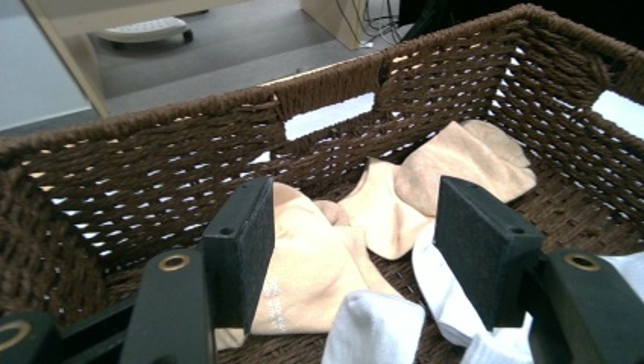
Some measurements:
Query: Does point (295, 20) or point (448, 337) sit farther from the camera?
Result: point (295, 20)
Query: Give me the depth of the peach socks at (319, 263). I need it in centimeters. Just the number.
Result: 22.3
